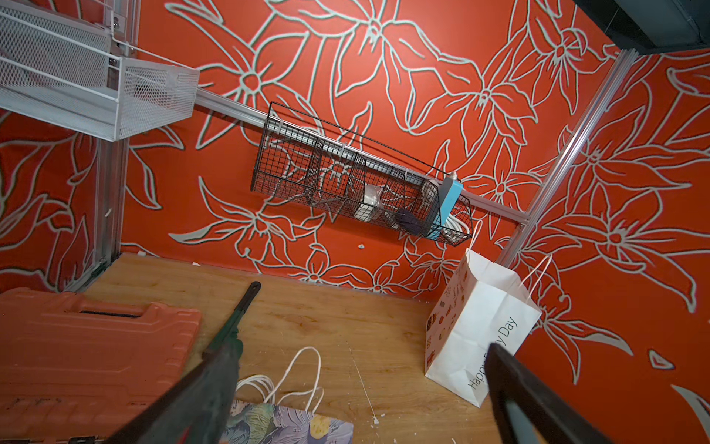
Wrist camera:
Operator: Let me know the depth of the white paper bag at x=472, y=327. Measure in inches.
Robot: 22.0in
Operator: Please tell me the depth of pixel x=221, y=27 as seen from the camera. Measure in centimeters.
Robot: 47.8cm
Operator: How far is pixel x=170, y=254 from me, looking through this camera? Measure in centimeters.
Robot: 61.9cm
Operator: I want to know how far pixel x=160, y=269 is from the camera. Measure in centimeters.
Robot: 59.1cm
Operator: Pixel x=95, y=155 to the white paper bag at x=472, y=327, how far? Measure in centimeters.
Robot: 84.1cm
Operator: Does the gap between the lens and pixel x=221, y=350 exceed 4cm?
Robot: yes
